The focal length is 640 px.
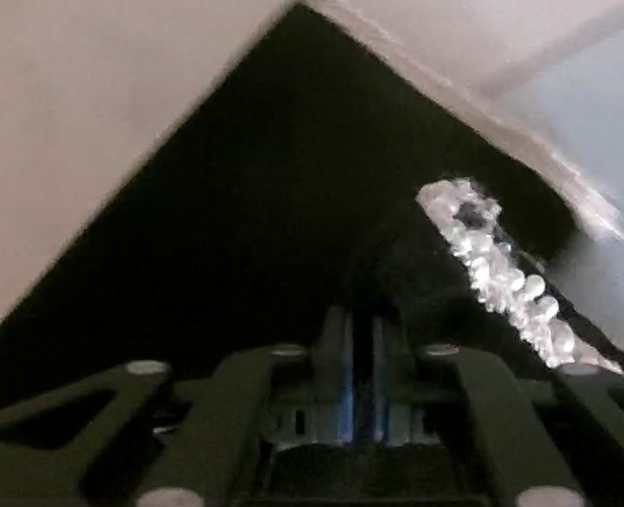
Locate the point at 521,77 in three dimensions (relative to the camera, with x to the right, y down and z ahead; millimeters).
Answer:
(90, -75, 261)

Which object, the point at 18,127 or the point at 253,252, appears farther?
the point at 18,127

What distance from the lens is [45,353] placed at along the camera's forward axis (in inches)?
11.24

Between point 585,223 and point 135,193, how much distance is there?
0.20 m

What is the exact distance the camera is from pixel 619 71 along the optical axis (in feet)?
0.82

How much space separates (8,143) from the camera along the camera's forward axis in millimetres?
338

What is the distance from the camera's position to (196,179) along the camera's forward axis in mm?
287

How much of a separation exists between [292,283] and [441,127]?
0.09 meters

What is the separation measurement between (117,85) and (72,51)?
49mm

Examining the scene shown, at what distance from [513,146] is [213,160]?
5.14 inches

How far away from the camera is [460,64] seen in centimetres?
27.1

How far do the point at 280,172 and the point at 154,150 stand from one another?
2.65 inches

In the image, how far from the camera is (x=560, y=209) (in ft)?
0.78

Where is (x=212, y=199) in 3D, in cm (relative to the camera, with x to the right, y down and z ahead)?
(-4.3, -2.3, 28.1)

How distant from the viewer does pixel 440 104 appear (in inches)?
10.25

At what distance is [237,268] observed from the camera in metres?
0.27

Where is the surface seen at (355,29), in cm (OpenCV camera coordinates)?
(1.9, -10.2, 28.5)

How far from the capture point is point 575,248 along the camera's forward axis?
235 mm
